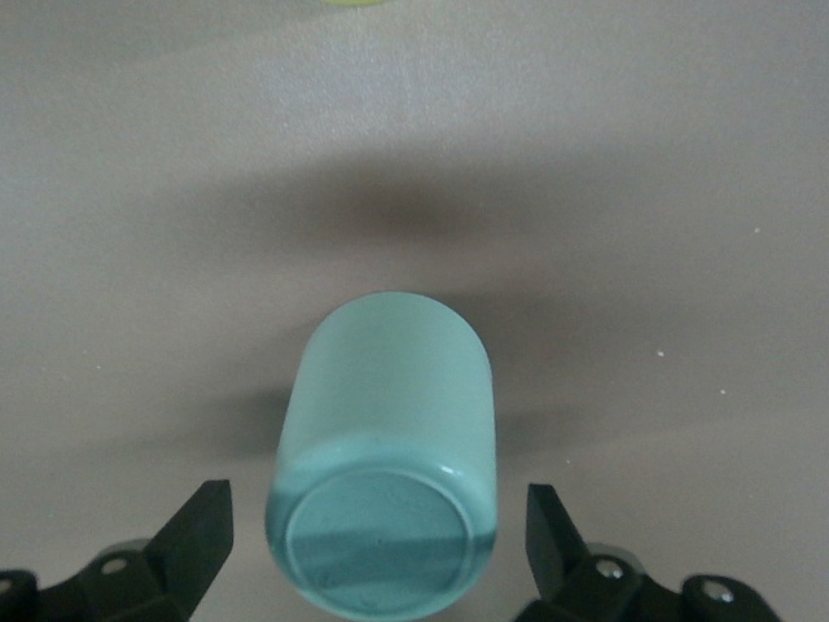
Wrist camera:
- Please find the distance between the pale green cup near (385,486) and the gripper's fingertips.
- 2.2 in
